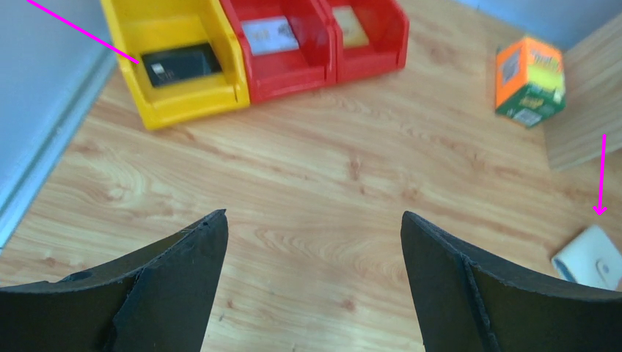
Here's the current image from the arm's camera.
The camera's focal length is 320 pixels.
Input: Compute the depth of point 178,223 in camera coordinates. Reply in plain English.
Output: Its depth is about 34.4 cm.
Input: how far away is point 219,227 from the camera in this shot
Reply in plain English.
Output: Close to 13.2 cm.
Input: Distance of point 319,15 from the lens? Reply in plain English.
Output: Point 319,15 sits about 39.4 cm away.
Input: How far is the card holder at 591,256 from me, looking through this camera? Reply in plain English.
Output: The card holder at 591,256 sits about 45.2 cm away.
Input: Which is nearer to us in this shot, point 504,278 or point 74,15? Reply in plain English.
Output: Point 504,278 is closer.
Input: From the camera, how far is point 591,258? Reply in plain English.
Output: Roughly 45.1 cm from the viewpoint.
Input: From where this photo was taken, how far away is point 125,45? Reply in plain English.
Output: It's about 31.3 cm away.
